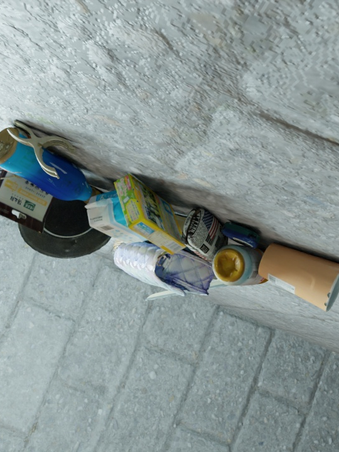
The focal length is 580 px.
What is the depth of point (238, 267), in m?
0.964
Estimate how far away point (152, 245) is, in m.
1.201
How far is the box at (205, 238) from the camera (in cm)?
95.4
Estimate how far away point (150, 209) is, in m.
0.884
